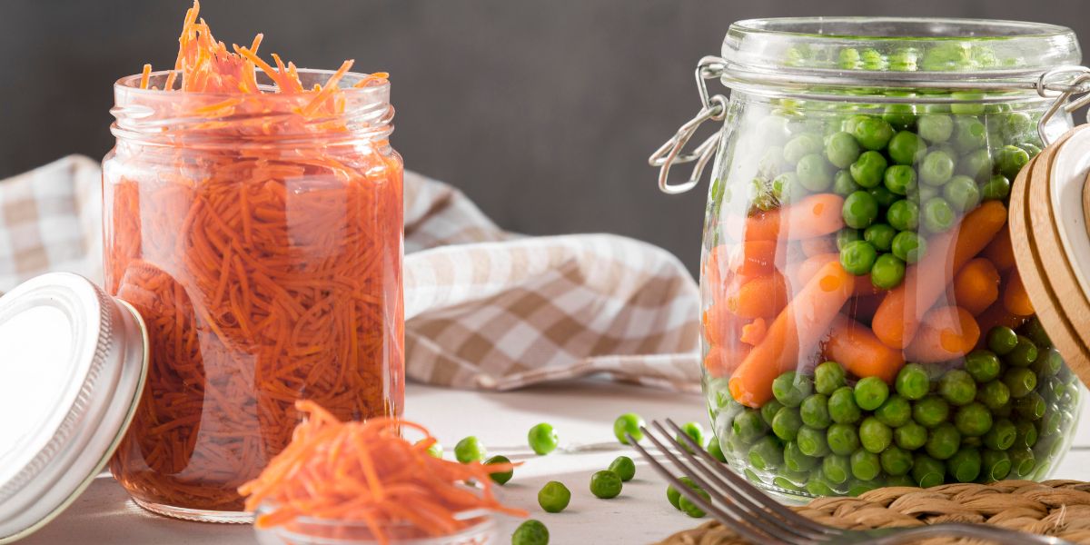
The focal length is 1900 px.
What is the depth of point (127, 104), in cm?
54.3
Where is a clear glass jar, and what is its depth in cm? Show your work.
Location: (876, 256)
Edges: (873, 21), (879, 485)
Span in pixels = sqrt((879 - 873)^2 + (485 - 21)^2) = 464 px
True span ≈ 13.3 cm
Distance = focal length * true span / span in pixels = 1900 * 13.3 / 464 = 54.5 cm
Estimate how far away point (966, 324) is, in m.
0.54
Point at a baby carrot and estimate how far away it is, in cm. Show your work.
Location: (792, 333)
Edges: (737, 400), (845, 271)
Span in pixels = sqrt((845 - 737)^2 + (400 - 271)^2) = 168 px
True span ≈ 4.9 cm
Distance = focal length * true span / span in pixels = 1900 * 4.9 / 168 = 55.4 cm
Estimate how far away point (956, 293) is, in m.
0.54
